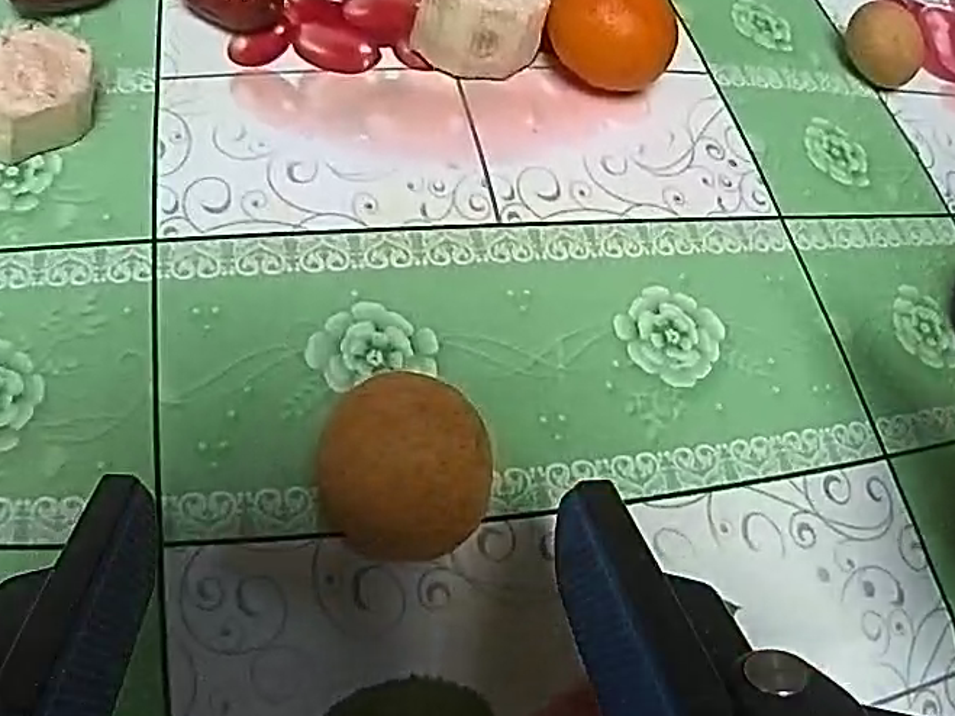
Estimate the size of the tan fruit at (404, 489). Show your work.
True size ≈ 2.8 cm
Edge pixels: (404, 370), (404, 561)
Size in pixels = 561 - 370 = 191 px
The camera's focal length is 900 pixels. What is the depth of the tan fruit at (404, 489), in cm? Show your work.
Depth = focal length · true size / size in pixels = 900 · 2.8 / 191 = 13.2 cm
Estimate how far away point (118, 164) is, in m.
0.178
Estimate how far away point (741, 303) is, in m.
0.170
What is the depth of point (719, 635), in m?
0.084
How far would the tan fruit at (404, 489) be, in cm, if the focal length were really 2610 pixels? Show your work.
Depth = focal length · true size / size in pixels = 2610 · 2.8 / 191 = 38.3 cm
